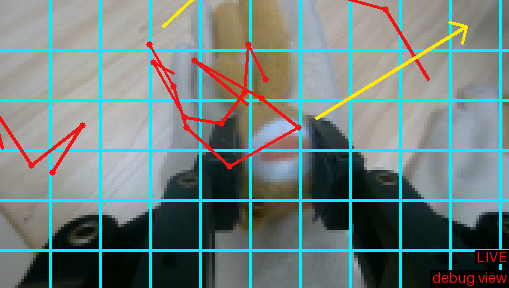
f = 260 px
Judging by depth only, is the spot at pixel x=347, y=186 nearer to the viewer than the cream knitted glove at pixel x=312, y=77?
Yes
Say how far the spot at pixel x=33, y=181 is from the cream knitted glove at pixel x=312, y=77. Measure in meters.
0.19 metres
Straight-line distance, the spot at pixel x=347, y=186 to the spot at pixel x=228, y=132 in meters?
0.04 metres
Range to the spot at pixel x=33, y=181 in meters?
0.17 metres
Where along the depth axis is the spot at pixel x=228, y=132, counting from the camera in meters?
0.09 metres
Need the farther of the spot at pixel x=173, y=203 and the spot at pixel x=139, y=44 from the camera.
The spot at pixel x=139, y=44
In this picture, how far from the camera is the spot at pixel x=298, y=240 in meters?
0.15 metres
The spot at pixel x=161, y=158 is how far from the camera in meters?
0.18 metres
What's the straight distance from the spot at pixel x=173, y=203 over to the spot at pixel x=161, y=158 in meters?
0.12 metres
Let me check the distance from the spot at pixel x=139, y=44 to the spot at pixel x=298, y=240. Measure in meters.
0.19 metres
